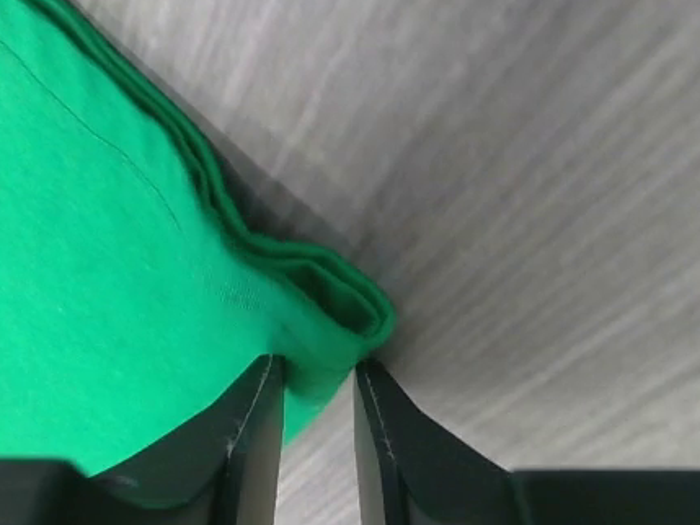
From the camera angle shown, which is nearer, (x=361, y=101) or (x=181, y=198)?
(x=361, y=101)

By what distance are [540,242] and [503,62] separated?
1.25 inches

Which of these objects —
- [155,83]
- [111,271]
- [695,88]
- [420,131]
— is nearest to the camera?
[695,88]

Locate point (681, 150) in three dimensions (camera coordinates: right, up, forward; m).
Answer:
(0.050, 0.017, 0.098)

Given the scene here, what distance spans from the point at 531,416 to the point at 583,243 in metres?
0.043

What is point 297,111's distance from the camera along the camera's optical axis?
12.5 cm

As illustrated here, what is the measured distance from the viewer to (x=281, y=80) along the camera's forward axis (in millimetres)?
123

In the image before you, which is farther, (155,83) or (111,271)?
(111,271)

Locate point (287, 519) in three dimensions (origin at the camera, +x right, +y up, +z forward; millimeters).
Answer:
(-20, -82, 199)

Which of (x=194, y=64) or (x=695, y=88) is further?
(x=194, y=64)

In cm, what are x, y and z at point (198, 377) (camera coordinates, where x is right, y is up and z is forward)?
(-4.2, -3.2, 17.4)

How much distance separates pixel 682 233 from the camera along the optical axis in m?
0.103

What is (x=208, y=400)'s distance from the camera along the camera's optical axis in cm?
17.7

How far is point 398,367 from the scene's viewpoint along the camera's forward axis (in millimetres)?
145

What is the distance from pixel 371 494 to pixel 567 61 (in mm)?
73

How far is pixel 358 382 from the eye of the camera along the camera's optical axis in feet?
0.446

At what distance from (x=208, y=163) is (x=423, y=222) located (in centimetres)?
4.8

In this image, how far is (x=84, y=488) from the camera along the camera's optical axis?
3.8cm

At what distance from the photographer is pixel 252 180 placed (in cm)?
13.8

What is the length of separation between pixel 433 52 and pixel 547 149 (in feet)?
0.081

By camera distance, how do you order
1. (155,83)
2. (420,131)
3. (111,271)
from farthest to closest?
(111,271)
(155,83)
(420,131)

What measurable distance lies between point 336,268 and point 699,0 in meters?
0.078

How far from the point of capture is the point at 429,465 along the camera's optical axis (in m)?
0.082
